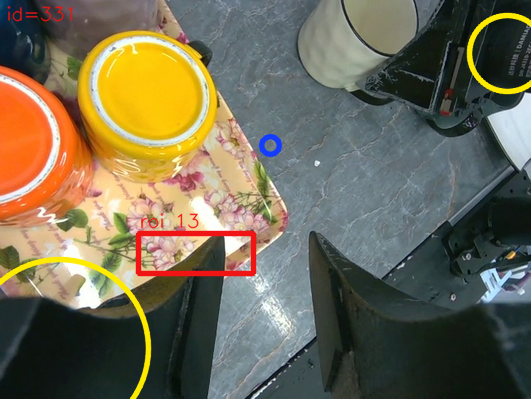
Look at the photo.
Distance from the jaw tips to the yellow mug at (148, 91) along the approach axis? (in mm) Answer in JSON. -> {"estimate_mm": 96}
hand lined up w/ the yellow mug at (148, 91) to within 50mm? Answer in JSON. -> {"estimate": false}
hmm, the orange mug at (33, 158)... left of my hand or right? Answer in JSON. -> {"estimate": "left"}
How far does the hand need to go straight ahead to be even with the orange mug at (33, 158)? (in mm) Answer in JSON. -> {"estimate_mm": 43}
